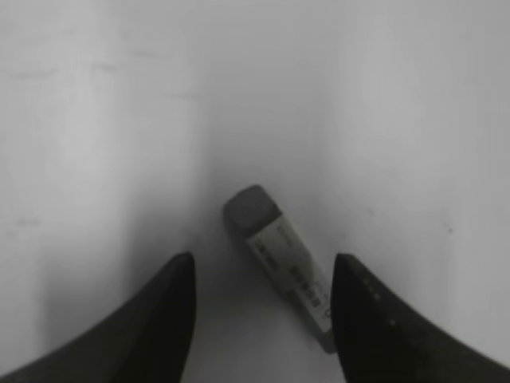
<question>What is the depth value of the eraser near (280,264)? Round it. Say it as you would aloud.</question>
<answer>Thirteen centimetres</answer>
